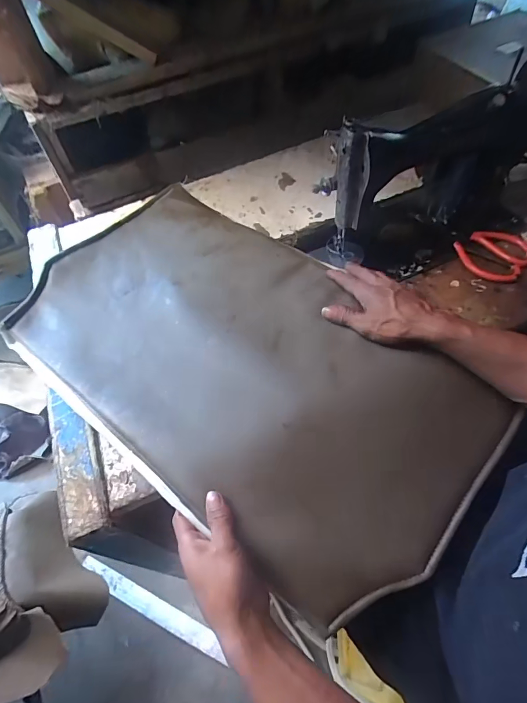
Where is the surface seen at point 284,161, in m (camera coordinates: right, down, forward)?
(0.043, -0.387, 0.798)

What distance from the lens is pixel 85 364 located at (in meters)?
0.51

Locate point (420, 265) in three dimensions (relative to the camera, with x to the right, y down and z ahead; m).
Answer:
(0.246, -0.133, 0.598)

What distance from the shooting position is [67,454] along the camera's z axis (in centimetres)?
45.8

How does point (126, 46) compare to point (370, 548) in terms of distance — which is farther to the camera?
point (126, 46)

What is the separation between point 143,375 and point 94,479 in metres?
0.14

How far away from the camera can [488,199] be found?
60.0 centimetres

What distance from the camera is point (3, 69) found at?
0.66 metres

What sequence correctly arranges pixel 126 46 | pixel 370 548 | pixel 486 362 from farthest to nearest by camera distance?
pixel 126 46 → pixel 486 362 → pixel 370 548

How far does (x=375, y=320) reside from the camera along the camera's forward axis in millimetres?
478

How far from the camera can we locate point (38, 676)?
2.154 ft

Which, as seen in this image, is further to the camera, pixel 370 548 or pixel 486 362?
pixel 486 362

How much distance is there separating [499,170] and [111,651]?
1.31 meters

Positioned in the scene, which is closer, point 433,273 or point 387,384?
point 387,384

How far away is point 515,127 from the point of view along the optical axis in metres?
0.53

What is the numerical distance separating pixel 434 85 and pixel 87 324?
99.3 cm

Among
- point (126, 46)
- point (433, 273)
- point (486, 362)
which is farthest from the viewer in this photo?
point (126, 46)

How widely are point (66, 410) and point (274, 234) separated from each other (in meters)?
0.43

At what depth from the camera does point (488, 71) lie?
0.78 meters

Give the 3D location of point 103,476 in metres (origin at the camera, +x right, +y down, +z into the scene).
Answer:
(-0.189, 0.148, 0.443)

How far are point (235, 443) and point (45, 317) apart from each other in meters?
0.35

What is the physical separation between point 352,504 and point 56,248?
26.11 inches

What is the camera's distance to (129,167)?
2.593 ft
